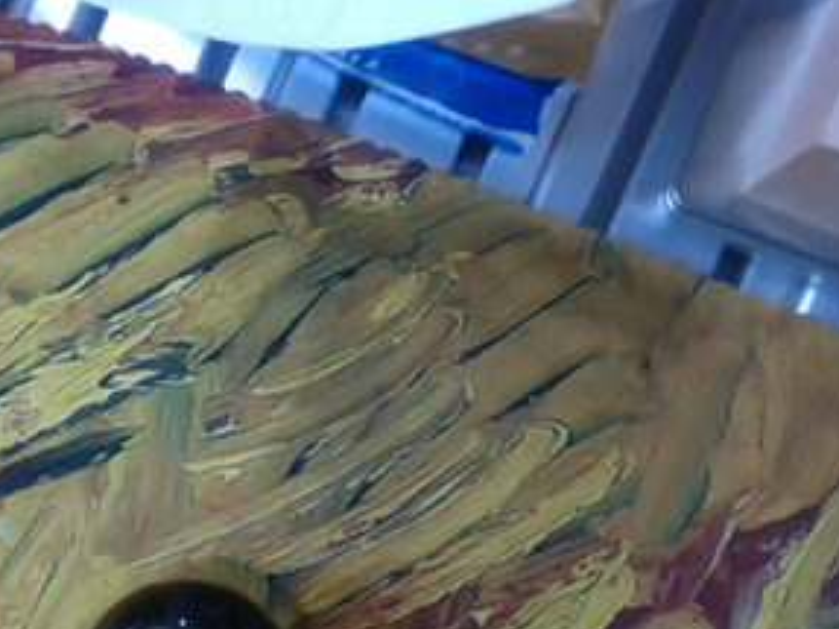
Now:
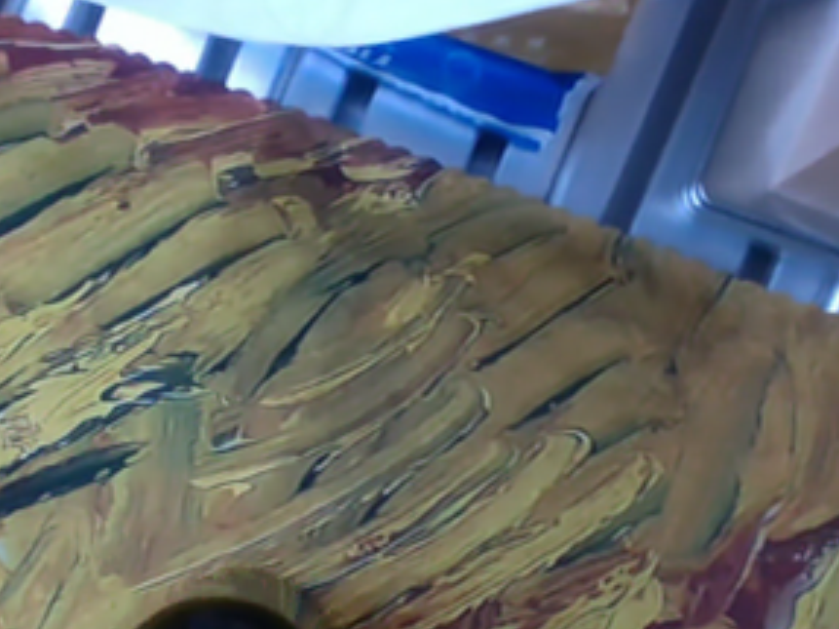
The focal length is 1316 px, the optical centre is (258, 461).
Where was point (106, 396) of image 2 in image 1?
[104, 383]
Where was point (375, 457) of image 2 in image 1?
[362, 445]
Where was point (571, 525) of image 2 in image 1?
[548, 513]
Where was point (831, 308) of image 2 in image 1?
[800, 309]
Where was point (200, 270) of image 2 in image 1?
[195, 264]
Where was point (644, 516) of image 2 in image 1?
[618, 506]
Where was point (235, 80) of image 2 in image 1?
[231, 82]
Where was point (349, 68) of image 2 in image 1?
[340, 72]
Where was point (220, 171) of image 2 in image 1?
[216, 168]
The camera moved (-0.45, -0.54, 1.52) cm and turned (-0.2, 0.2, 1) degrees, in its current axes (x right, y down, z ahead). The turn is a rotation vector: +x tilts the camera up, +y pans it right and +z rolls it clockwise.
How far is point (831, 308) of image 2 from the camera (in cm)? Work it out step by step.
In image 1: (800, 309)
Lens distortion: small
With the camera's turn undone = (800, 309) rotated by (0.2, -0.2, -1) degrees = (792, 295)
Shift in x = 792 - 831 = -39 px
Pixels from centre = 792 - 258 = 534 px
Depth = (focal length * move right - pixels from centre * move ahead) / shift = (1316 * (-0.45) - 534 * 1.52) / (-39) = (-592.2 - 811.68) / (-39) = -1403.88 / (-39) = 36.0 cm
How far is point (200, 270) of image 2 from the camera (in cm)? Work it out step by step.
In image 1: (195, 264)
Lens distortion: small
With the camera's turn undone = (195, 264) rotated by (0.2, -0.2, -1) degrees = (187, 260)
Shift in x = 187 - 200 = -13 px
Pixels from centre = 187 - 258 = -71 px
Depth = (focal length * move right - pixels from centre * move ahead) / shift = (1316 * (-0.45) - (-71) * 1.52) / (-13) = (-592.2 - (-107.92)) / (-13) = -484.28 / (-13) = 37.3 cm
